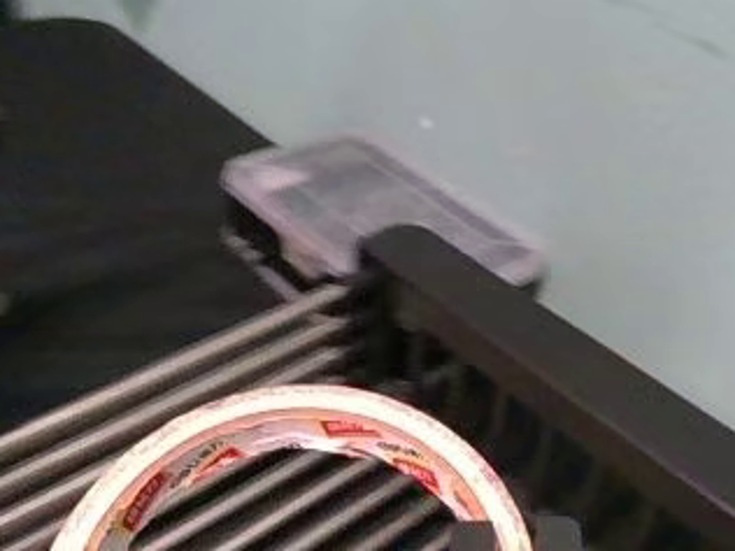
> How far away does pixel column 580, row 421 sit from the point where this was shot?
~31 cm
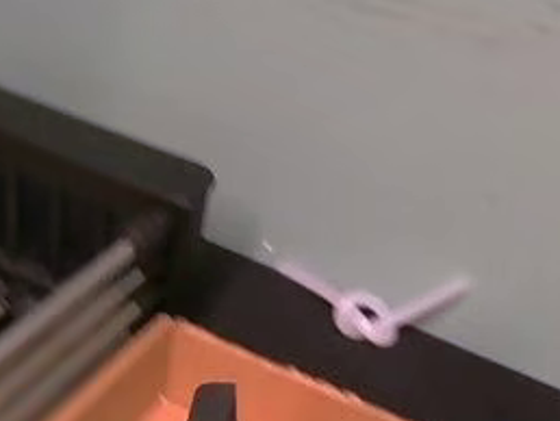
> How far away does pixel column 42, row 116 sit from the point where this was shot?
~38 cm
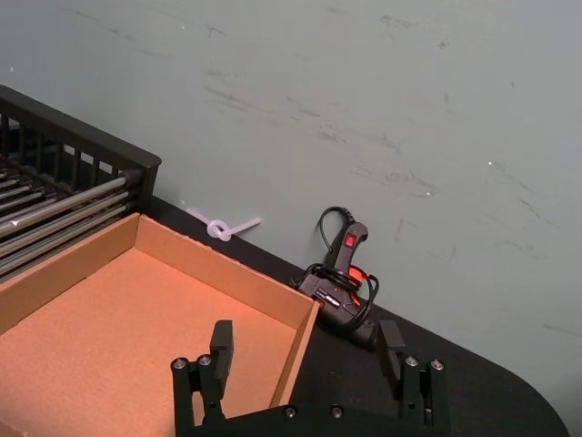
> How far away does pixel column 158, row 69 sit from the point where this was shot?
~42 cm
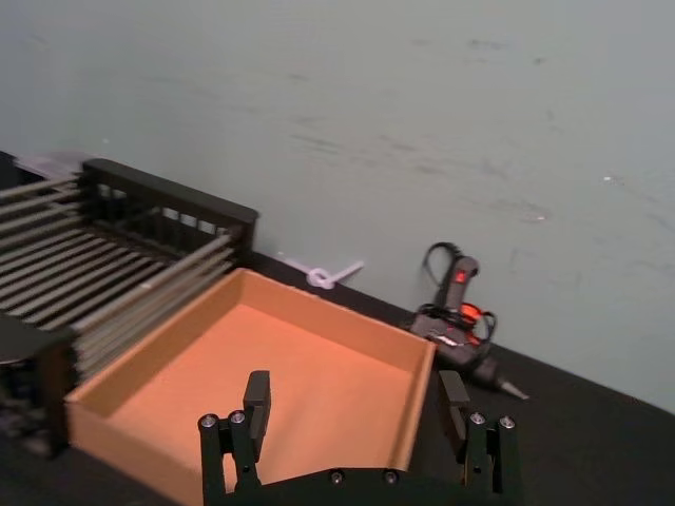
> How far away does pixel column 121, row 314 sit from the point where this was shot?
~28 cm
